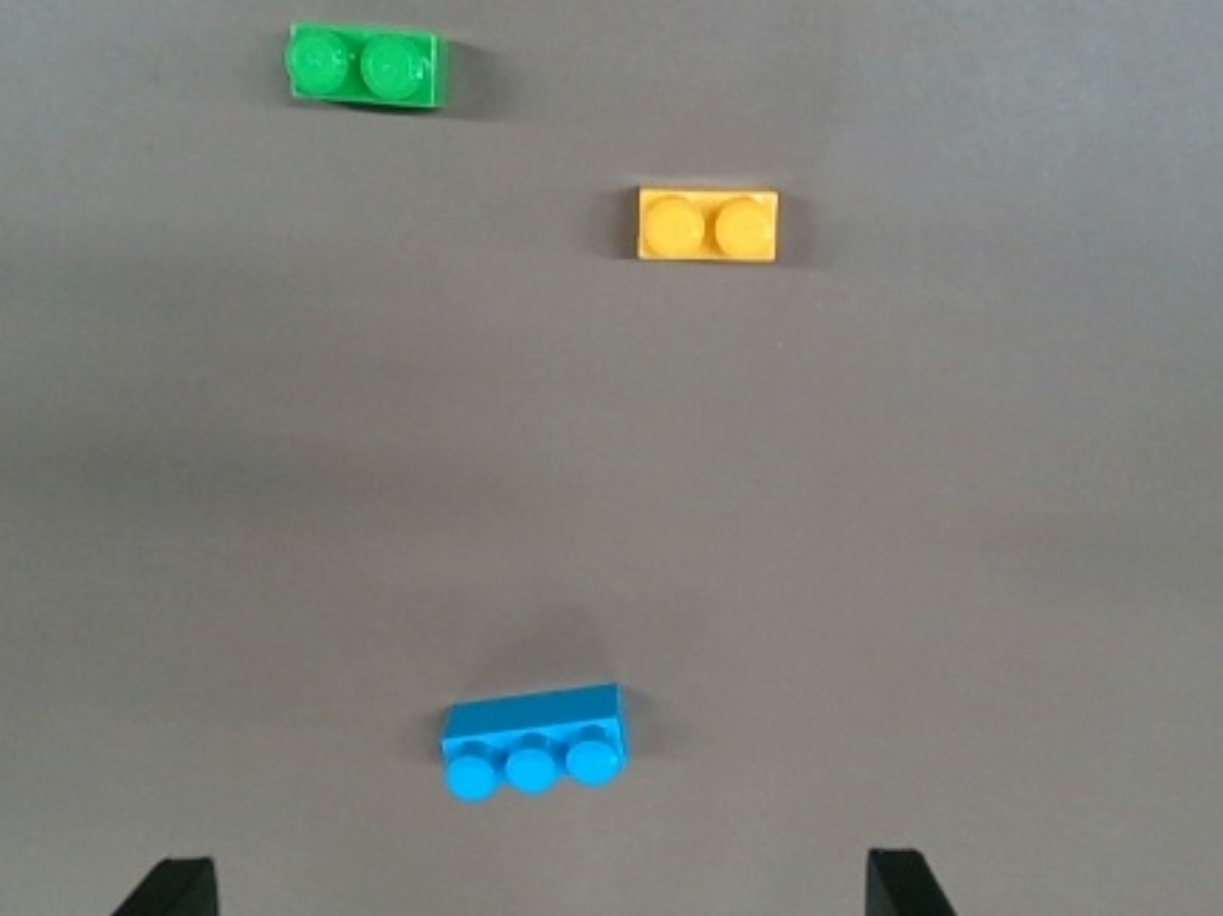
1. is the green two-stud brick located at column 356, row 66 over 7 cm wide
no
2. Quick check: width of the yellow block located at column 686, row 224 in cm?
3.2
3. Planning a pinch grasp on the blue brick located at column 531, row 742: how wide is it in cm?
5.3
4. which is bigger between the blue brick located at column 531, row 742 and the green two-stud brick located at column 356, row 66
blue brick
